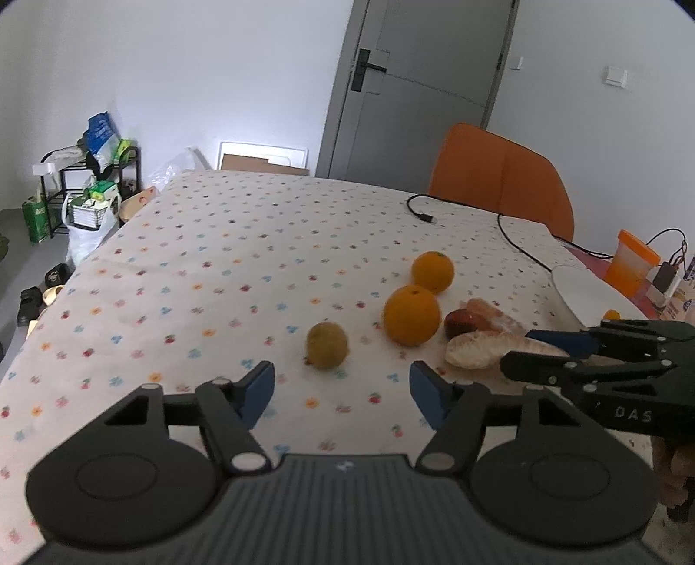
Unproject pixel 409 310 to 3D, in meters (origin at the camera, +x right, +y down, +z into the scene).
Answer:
(0.042, 0.014, 0.209)

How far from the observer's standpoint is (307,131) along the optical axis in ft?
4.969

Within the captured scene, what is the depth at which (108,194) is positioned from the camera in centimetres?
115.7

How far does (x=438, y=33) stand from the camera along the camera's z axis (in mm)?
1231

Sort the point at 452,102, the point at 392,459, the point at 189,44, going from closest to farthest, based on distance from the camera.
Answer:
1. the point at 392,459
2. the point at 189,44
3. the point at 452,102

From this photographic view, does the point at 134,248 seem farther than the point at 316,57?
No

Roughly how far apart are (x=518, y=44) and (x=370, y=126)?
3.295 ft

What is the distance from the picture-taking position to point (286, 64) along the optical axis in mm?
1290

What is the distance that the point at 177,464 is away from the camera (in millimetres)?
53

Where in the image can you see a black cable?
(500, 226)

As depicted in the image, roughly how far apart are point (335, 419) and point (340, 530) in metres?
0.126

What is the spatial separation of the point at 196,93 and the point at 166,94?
17.4cm

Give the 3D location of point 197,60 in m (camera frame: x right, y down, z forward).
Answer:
(-0.737, -1.148, 1.188)

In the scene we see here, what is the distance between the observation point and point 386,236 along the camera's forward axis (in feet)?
1.181

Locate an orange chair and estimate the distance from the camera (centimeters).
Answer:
(500,174), 74.2 centimeters

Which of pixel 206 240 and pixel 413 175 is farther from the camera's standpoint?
pixel 413 175

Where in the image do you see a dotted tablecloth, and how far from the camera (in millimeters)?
(243,261), 265 millimeters

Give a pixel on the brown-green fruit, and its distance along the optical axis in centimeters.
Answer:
(327, 344), 18.3 centimeters

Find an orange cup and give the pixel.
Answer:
(630, 261)

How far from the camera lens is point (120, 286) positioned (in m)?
0.203

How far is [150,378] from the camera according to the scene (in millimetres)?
153

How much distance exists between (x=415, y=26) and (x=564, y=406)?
1.798 m
